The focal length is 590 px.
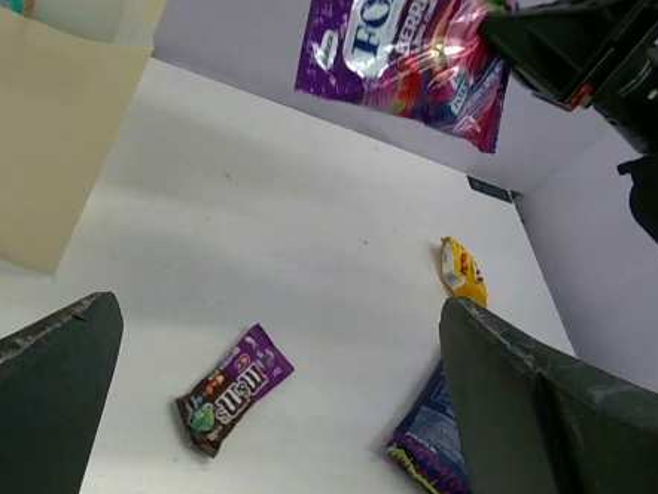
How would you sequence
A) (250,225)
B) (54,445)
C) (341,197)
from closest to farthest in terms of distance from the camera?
(54,445)
(250,225)
(341,197)

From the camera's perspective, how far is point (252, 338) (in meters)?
0.589

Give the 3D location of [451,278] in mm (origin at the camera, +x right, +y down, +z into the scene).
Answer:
(173, 45, 836)

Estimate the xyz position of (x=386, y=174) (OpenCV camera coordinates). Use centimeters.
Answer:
(8.8, -11.2, 90.9)

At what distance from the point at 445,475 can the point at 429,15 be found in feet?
1.458

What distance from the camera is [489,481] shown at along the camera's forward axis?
113 mm

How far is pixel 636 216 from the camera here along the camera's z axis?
47.5 centimetres

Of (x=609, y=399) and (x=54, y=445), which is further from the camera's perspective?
(x=54, y=445)

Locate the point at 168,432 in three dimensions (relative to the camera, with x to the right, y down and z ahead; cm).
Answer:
(-14.0, 16.2, 50.3)

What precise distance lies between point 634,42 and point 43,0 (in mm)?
449

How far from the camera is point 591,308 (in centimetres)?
98.7

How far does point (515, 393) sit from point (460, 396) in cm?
3.5

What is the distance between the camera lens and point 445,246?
2.789ft

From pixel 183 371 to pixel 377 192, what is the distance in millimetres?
436

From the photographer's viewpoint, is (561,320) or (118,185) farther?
(561,320)

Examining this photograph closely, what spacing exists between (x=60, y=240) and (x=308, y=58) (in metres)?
0.263

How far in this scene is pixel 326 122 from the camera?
2.940 feet

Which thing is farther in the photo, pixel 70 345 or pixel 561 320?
pixel 561 320

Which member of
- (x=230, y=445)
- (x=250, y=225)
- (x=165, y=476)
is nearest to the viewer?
(x=165, y=476)

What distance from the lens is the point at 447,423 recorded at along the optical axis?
636 millimetres

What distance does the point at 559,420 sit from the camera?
0.083 meters

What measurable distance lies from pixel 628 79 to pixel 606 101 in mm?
21

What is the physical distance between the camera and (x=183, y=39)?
75.2 centimetres
